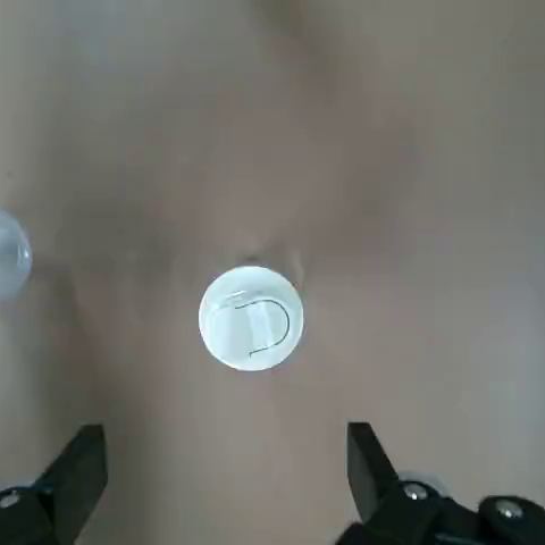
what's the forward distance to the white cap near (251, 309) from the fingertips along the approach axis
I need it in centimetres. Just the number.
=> 6.5
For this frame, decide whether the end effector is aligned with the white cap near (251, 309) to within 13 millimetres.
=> nope
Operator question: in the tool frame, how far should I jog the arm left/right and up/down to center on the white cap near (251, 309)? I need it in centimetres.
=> 0.7 right, then 3.0 up
